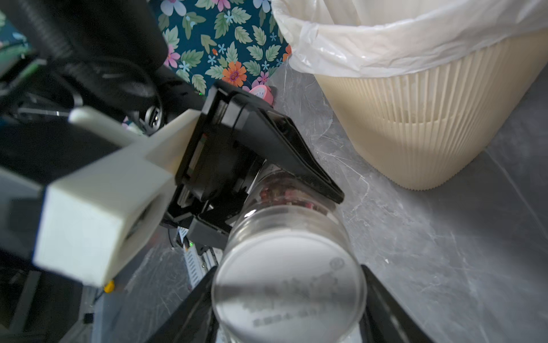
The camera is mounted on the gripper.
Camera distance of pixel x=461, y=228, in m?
Looks like 0.289 meters.
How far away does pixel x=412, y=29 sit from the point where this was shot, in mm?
About 112 millimeters from the camera.
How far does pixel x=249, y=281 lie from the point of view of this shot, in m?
It's roughly 0.074 meters from the lens.
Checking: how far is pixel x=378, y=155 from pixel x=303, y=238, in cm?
About 28.0 centimeters, straight-line.
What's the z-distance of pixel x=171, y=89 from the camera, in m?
Its depth is about 0.156 meters.
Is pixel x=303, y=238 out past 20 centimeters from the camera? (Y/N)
N.
